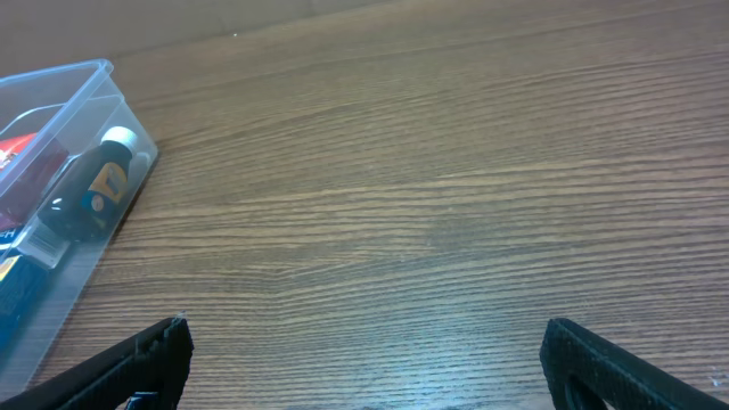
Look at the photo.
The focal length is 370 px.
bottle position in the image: x=98, y=182
